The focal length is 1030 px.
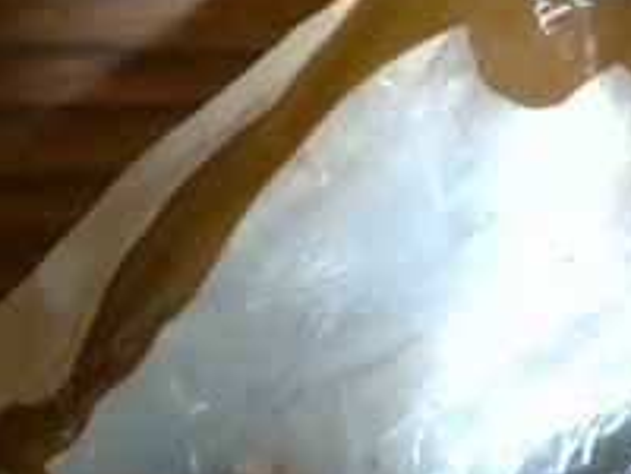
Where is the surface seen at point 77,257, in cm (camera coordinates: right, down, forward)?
(-2.1, 0.2, 8.8)

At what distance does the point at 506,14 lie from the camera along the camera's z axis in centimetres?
8.7

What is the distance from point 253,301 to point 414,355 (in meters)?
0.02

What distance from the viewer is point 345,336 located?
8.6 cm

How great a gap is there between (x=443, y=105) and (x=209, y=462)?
0.03 metres

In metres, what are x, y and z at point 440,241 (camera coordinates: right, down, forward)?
(0.010, 0.000, 0.088)

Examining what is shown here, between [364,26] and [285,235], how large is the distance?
0.02 m

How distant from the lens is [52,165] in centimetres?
8.8

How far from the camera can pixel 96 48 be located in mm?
86

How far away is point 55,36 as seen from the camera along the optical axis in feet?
0.28

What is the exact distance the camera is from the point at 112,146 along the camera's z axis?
0.09 metres

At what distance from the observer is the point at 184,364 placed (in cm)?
8.0

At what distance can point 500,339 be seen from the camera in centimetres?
9.4

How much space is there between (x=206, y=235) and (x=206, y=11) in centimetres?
2.1

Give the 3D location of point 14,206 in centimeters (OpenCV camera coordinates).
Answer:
(-2.7, -0.3, 8.8)

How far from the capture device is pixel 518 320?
9.5 centimetres

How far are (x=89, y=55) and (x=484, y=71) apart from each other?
3.3 centimetres
